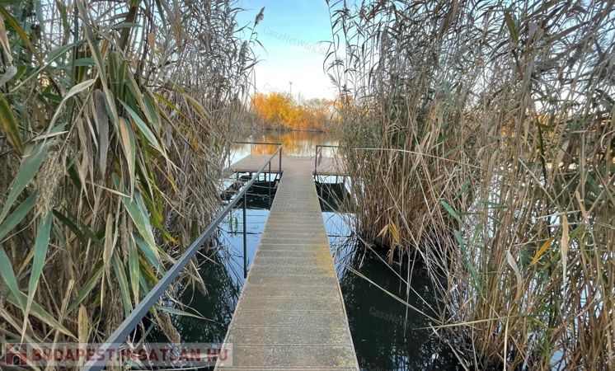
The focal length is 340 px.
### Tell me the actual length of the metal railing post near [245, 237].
0.93 meters

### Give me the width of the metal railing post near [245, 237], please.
0.04 meters

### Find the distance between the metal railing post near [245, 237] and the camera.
3.81 meters

